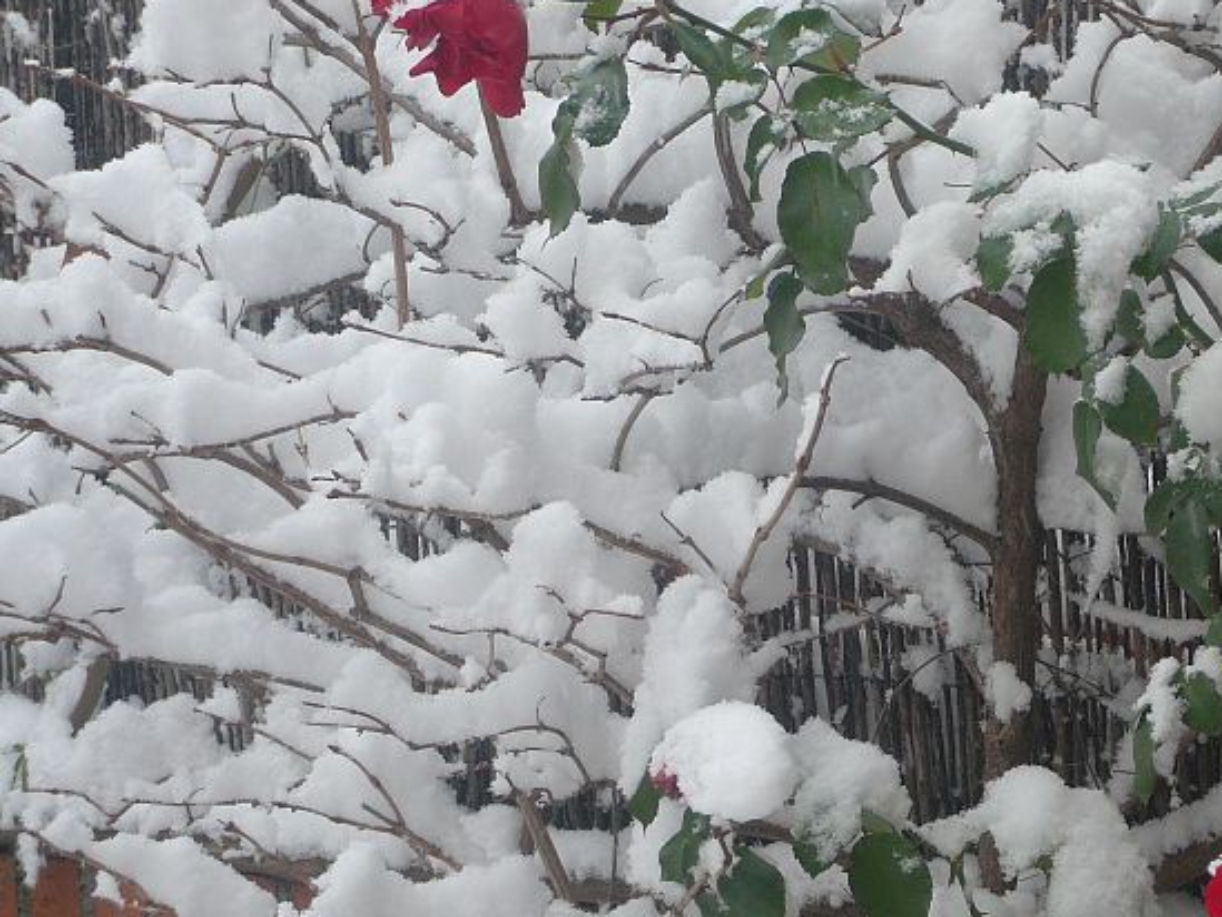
A gripper closing on the green leaf at (822, 219) needs an opening of about five centimetres.
Taking its longest dimension, the green leaf at (822, 219) measures about eight centimetres.
